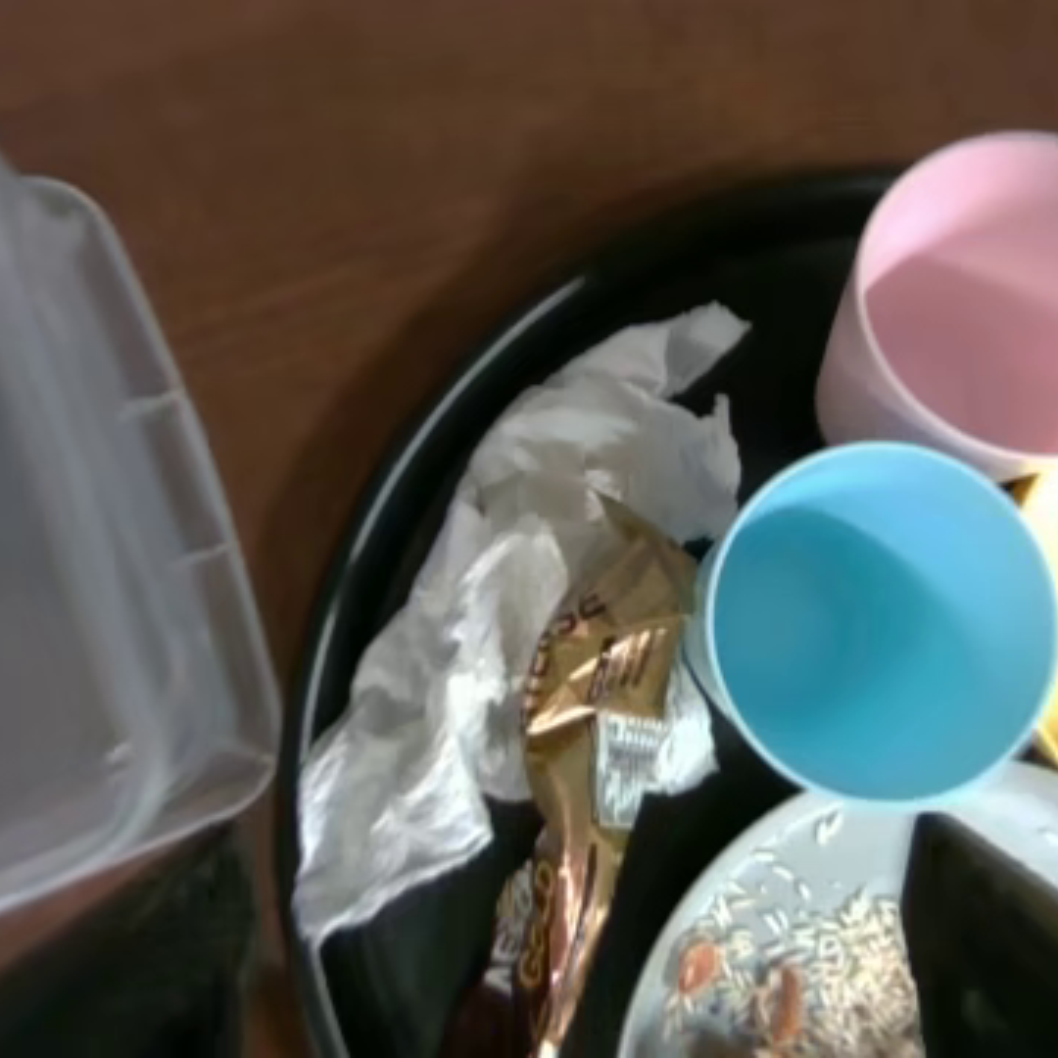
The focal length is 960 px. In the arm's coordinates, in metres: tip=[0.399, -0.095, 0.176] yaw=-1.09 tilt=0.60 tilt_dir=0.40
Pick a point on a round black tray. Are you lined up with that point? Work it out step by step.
Round black tray: at (750, 251)
Spot straight below the gripper: (549, 743)
Error right in the image ≈ 0.059 m
Error up in the image ≈ 0.146 m
Image right, in the arm's axes = (cos(yaw), sin(yaw)) = (cos(-1.09), sin(-1.09)) = (0.462, -0.887)
Image up, in the arm's axes = (-sin(yaw), cos(yaw)) = (0.887, 0.462)
Move = error right · image right + error up · image up = 0.059 · (0.462, -0.887) + 0.146 · (0.887, 0.462) = (0.157, 0.015) m
Goal = tip + move = (0.399, -0.095) + (0.157, 0.015) = (0.556, -0.080) m
Distance to move = √(0.157² + 0.015²) = 0.158 m
Lined up (within 0.02 m)? 0.158 ≥ 0.02, so no
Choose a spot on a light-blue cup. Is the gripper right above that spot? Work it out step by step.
Light-blue cup: at (874, 630)
Spot straight below the gripper: (549, 743)
Error right in the image ≈ 0.093 m
Error up in the image ≈ 0.031 m
Image right, in the arm's axes = (cos(yaw), sin(yaw)) = (cos(-1.09), sin(-1.09)) = (0.462, -0.887)
Image up, in the arm's axes = (-sin(yaw), cos(yaw)) = (0.887, 0.462)
Move = error right · image right + error up · image up = 0.093 · (0.462, -0.887) + 0.031 · (0.887, 0.462) = (0.070, -0.068) m
Goal = tip + move = (0.399, -0.095) + (0.070, -0.068) = (0.469, -0.163) m
Distance to move = √(0.070² + (-0.068)²) = 0.098 m
Lined up (within 0.02 m)? 0.098 ≥ 0.02, so no
